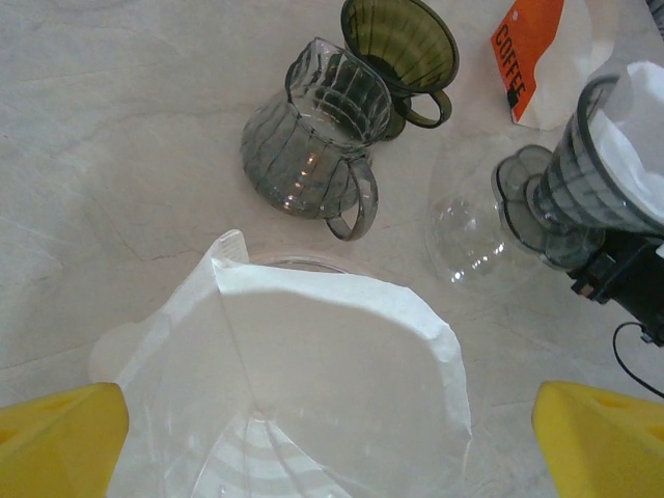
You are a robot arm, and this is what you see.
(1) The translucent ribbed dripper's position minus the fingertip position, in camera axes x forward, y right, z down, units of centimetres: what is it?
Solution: (6.8, -2.9, 4.9)
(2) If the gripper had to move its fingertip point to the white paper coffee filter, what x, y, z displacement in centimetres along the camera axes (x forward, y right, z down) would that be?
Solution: (6.1, 0.2, 0.3)
